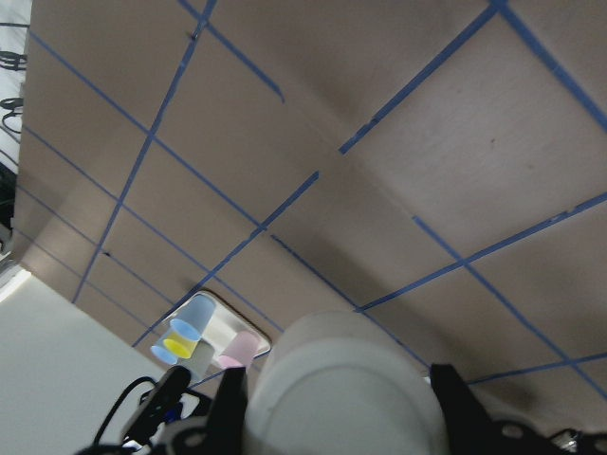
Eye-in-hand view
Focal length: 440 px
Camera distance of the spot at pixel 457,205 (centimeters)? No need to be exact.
58 centimeters
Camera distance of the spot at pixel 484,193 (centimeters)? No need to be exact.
55 centimeters
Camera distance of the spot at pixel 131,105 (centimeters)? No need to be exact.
70 centimeters
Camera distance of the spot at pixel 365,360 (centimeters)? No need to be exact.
13 centimeters
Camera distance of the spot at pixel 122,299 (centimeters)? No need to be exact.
123 centimeters
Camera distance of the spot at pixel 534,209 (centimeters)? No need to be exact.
53 centimeters
